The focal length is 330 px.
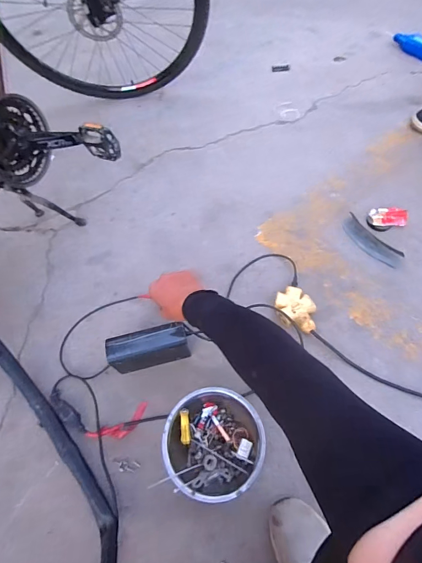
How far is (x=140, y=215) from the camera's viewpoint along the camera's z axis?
955mm

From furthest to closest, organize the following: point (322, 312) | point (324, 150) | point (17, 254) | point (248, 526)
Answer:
point (324, 150), point (17, 254), point (322, 312), point (248, 526)

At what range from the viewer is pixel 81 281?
2.840 feet

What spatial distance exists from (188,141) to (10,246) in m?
0.66

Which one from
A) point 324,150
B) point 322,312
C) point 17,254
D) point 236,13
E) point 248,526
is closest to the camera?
point 248,526

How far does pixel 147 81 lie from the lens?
4.069 feet

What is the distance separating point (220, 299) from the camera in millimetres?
463

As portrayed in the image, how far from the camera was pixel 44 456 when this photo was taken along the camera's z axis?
64.6 centimetres

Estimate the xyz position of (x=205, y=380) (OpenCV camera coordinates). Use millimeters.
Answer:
(-12, 225, 738)

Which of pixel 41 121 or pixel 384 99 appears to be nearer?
pixel 41 121

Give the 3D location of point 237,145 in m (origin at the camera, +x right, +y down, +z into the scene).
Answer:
(0.089, -0.454, 1.092)

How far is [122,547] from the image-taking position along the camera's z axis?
1.909 ft

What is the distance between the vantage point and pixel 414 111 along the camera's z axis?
3.594 feet

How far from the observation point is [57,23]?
1.00m

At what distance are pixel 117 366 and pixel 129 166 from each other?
68.2 cm

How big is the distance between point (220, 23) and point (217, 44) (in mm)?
135

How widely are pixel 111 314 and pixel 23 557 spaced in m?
0.47

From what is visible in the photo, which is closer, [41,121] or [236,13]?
[41,121]

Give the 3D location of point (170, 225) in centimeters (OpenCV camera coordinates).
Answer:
(-11.6, -16.1, 93.7)

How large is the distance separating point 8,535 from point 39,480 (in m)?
0.09

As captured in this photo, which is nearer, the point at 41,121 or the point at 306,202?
the point at 41,121

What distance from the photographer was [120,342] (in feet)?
2.18

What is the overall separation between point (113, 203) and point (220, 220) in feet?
1.07
